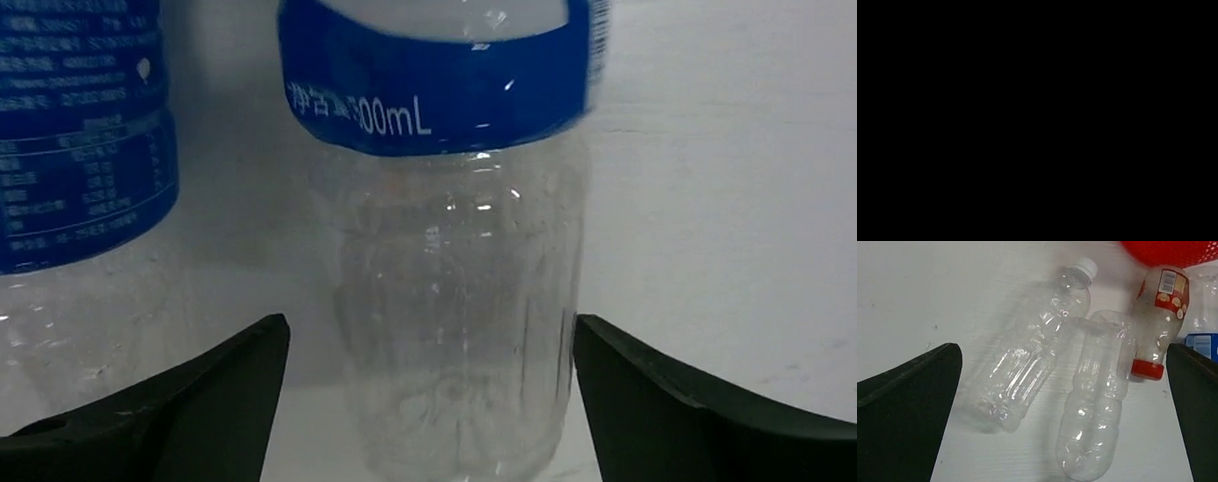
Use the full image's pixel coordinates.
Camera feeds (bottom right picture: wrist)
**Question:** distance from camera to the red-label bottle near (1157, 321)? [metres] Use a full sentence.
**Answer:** From the lens, the red-label bottle near (1157, 321) is about 0.426 m away.

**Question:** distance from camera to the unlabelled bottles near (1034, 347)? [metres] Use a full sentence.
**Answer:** From the lens, the unlabelled bottles near (1034, 347) is about 0.380 m away.

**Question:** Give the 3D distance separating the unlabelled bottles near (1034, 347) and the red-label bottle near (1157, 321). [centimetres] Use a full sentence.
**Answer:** In the real scene, the unlabelled bottles near (1034, 347) and the red-label bottle near (1157, 321) are separated by 15.9 cm, point to point.

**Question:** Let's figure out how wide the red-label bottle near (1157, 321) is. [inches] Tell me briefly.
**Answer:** Edge to edge, the red-label bottle near (1157, 321) spans 2.7 in.

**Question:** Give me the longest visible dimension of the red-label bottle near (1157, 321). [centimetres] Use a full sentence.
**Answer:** Measured end to end, the red-label bottle near (1157, 321) is approximately 15.1 cm.

